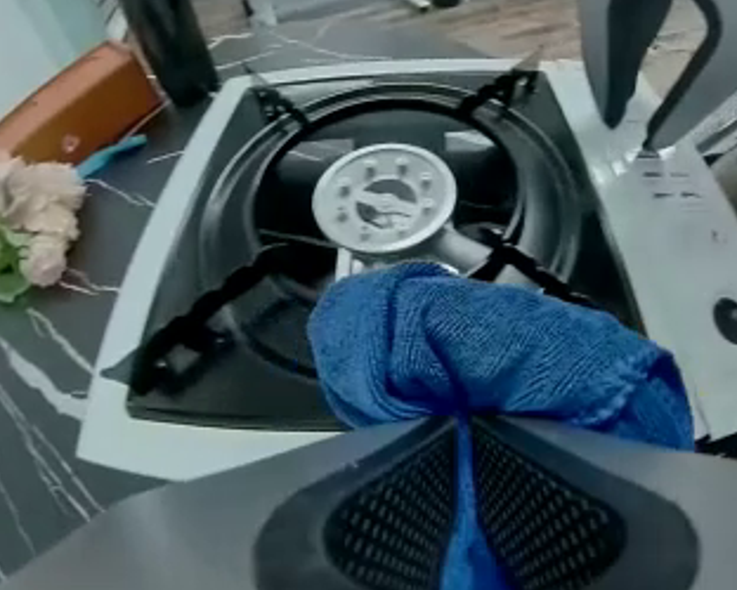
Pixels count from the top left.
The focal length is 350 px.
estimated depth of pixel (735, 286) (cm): 11
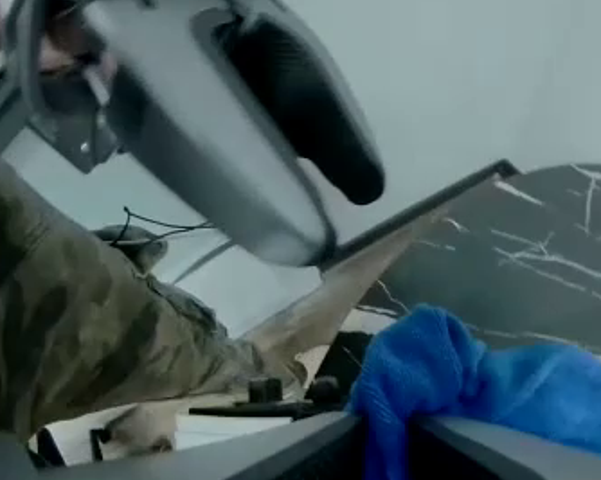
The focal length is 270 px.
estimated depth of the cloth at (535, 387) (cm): 7
